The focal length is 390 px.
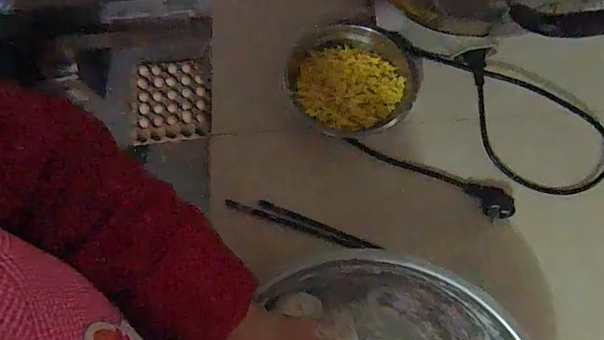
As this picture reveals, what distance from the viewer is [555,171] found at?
0.501 m

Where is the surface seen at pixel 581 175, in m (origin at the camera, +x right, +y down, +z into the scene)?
(0.352, 0.007, 0.488)

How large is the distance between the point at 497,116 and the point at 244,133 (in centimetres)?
33.4

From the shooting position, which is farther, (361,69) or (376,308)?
(361,69)

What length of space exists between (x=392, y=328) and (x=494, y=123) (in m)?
0.294

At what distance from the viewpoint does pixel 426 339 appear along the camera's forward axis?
17.30 inches

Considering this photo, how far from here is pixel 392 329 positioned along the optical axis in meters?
0.452

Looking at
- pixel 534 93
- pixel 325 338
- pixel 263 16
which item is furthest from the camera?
pixel 534 93

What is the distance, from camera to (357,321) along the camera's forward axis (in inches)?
18.13

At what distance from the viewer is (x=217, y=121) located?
0.508 metres

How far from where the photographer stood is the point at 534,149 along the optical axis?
50.6 cm

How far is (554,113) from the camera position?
0.486 meters

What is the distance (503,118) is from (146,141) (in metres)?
0.463

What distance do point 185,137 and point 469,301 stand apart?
14.98 inches

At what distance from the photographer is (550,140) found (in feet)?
1.627

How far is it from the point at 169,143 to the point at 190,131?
3.3cm

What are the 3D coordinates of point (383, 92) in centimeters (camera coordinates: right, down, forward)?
(10.5, -10.0, 50.0)

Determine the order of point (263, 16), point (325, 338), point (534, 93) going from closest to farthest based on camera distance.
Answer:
point (325, 338)
point (263, 16)
point (534, 93)

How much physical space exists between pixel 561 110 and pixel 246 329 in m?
0.454

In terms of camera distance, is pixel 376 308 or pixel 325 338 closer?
pixel 325 338

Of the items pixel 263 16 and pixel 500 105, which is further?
pixel 500 105

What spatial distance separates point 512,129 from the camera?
50.8 centimetres

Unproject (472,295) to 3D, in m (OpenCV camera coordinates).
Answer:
(0.153, 0.112, 0.349)
